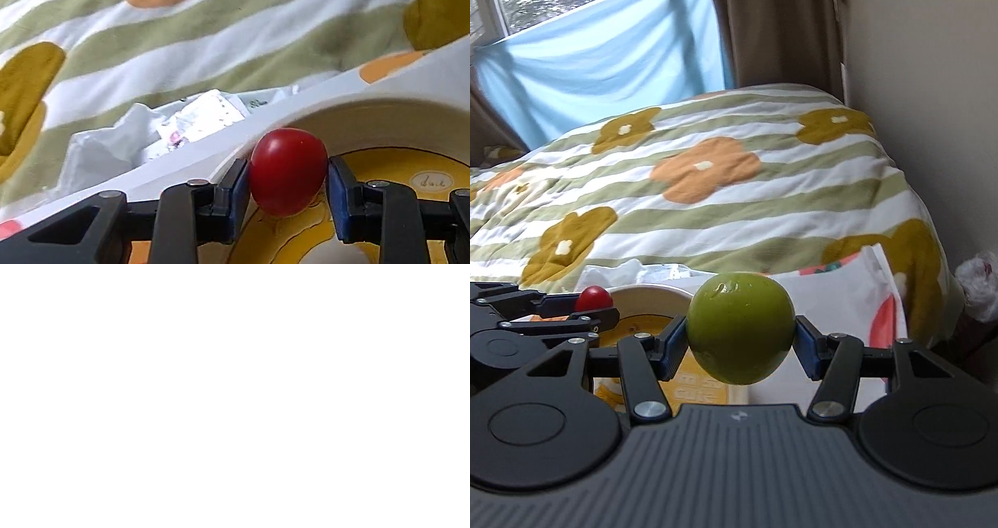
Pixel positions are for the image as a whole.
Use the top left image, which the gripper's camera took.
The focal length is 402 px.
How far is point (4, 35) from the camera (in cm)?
55.0
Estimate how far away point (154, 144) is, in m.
0.376
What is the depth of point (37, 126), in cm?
42.7
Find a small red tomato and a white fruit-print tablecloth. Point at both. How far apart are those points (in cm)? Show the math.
Small red tomato: at (289, 171), depth ≈ 13.3 cm
White fruit-print tablecloth: at (468, 60), depth ≈ 24.4 cm
Offset in the image plane ≈ 12.5 cm
Depth offset = 24.4 - 13.3 = 11.1 cm
Distance = √(offset in the image plane² + depth offset²) = √(12.5² + 11.1²) = 16.7 cm
